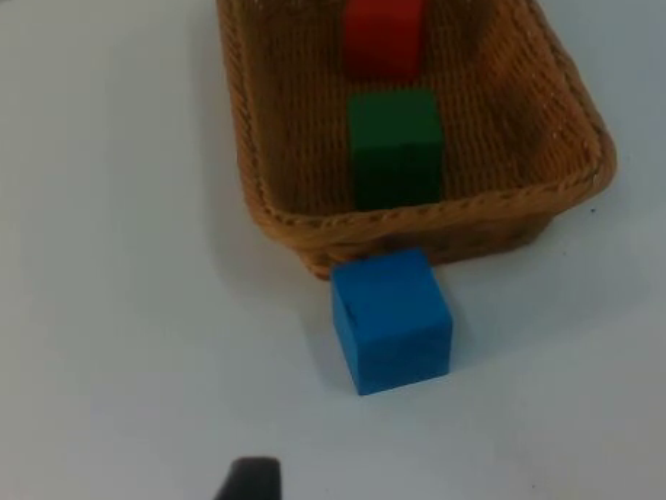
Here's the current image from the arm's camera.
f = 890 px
- point x=535, y=86 or the blue cube at x=390, y=321 in front: the blue cube at x=390, y=321
- extra depth of point x=188, y=249 over point x=124, y=416: 73 millimetres
- distance from the blue cube at x=390, y=321 to point x=601, y=335: 124 millimetres
- camera depth of point x=601, y=335: 477 millimetres
- est. distance point x=188, y=249 to point x=626, y=294: 249 millimetres
